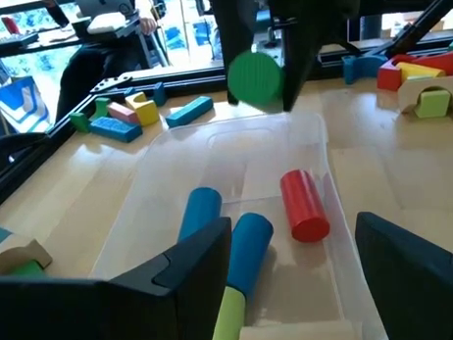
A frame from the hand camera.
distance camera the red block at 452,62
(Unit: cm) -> approximately 40.4 cm
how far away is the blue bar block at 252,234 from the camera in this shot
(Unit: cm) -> approximately 22.9 cm
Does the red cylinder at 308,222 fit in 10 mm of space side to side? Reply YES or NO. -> NO
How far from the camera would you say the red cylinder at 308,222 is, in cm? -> approximately 23.4 cm
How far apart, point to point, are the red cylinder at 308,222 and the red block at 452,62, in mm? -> approximately 328 mm
